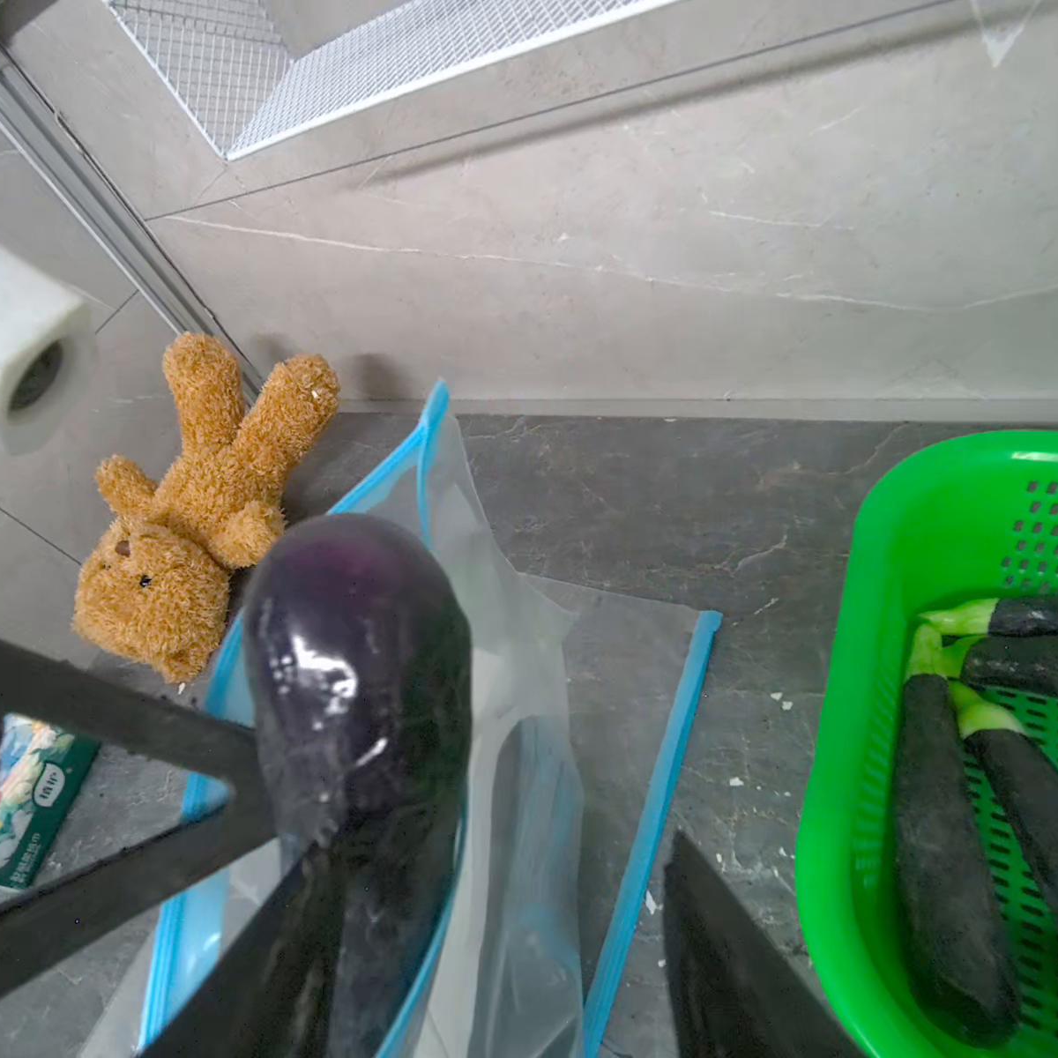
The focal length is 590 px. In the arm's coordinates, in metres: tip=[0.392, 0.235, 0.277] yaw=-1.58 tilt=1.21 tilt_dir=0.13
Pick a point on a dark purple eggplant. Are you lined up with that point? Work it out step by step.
Dark purple eggplant: pixel (348, 802)
Spot straight below the gripper: (697, 1016)
Error right in the image ≈ -0.022 m
Error up in the image ≈ 0.007 m
Image right, in the arm's axes = (cos(yaw), sin(yaw)) = (cos(-1.58), sin(-1.58)) = (-0.009, -1.000)
Image up, in the arm's axes = (-sin(yaw), cos(yaw)) = (1.000, -0.009)
Move = error right × image right + error up × image up = -0.022 × (-0.009, -1.000) + 0.007 × (1.000, -0.009) = (0.007, 0.022) m
Target = tip + move = (0.392, 0.235) + (0.007, 0.022) = (0.399, 0.257) m
Distance to move = √(0.007² + 0.022²) = 0.023 m
Lined up (within 0.02 m)? 0.023 ≥ 0.02, so no
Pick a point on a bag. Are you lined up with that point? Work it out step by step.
Bag: pixel (589, 663)
Spot straight below the gripper: (697, 1016)
Error right in the image ≈ -0.037 m
Error up in the image ≈ 0.177 m
Image right, in the arm's axes = (cos(yaw), sin(yaw)) = (cos(-1.58), sin(-1.58)) = (-0.009, -1.000)
Image up, in the arm's axes = (-sin(yaw), cos(yaw)) = (1.000, -0.009)
Move = error right × image right + error up × image up = -0.037 × (-0.009, -1.000) + 0.177 × (1.000, -0.009) = (0.177, 0.035) m
Target = tip + move = (0.392, 0.235) + (0.177, 0.035) = (0.569, 0.270) m
Distance to move = √(0.177² + 0.035²) = 0.180 m
Lined up (within 0.02 m)? 0.180 ≥ 0.02, so no
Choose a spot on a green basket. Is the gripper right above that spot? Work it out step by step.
Green basket: pixel (1001, 512)
Spot straight below the gripper: (697, 1016)
Error right in the image ≈ 0.191 m
Error up in the image ≈ 0.179 m
Image right, in the arm's axes = (cos(yaw), sin(yaw)) = (cos(-1.58), sin(-1.58)) = (-0.009, -1.000)
Image up, in the arm's axes = (-sin(yaw), cos(yaw)) = (1.000, -0.009)
Move = error right × image right + error up × image up = 0.191 × (-0.009, -1.000) + 0.179 × (1.000, -0.009) = (0.177, -0.193) m
Target = tip + move = (0.392, 0.235) + (0.177, -0.193) = (0.569, 0.042) m
Distance to move = √(0.177² + (-0.193)²) = 0.262 m
Lined up (within 0.02 m)? 0.262 ≥ 0.02, so no
